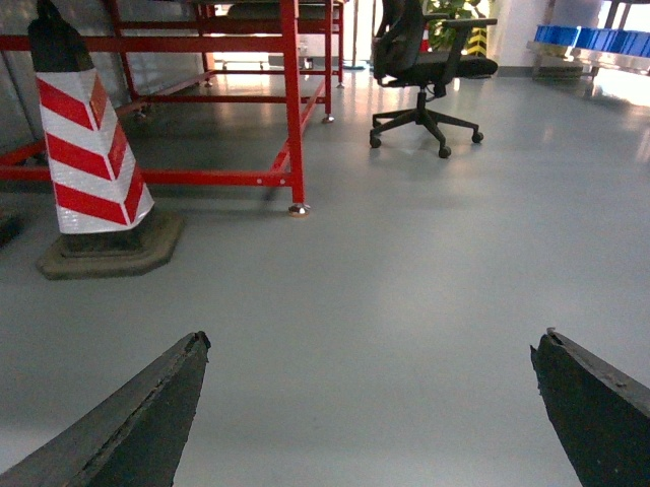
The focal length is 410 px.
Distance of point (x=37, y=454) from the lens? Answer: 2.5 in
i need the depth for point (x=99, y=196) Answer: 44.0 in
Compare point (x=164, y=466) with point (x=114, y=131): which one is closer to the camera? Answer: point (x=164, y=466)
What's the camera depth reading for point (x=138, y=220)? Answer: 47.4 in
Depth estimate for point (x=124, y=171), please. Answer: 45.8 in
